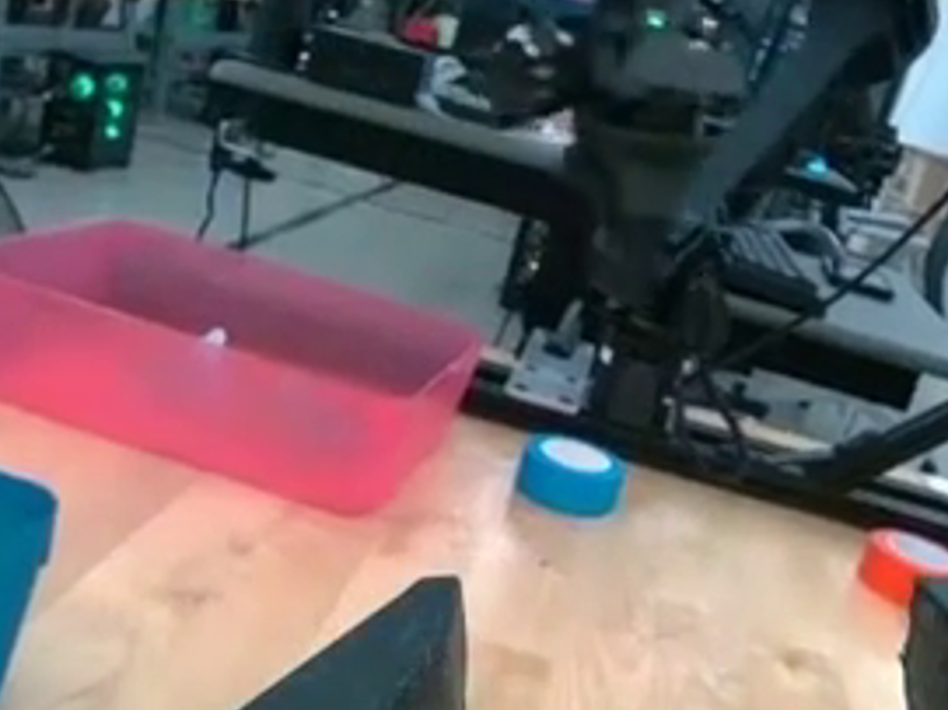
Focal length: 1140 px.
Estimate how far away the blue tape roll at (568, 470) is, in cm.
65.1
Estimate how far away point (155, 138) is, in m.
4.999
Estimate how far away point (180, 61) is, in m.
4.923
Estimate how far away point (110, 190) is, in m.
4.337
